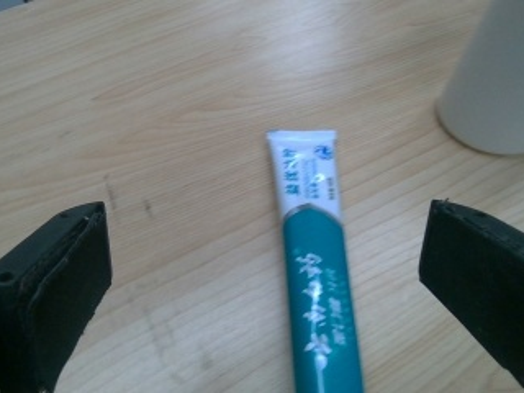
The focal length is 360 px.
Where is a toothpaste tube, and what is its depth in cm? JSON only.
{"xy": [321, 310], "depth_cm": 16.7}
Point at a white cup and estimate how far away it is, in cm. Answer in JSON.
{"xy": [506, 99], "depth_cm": 19.6}
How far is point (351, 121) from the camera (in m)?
0.256
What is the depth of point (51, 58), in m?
0.324
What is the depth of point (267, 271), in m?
0.204
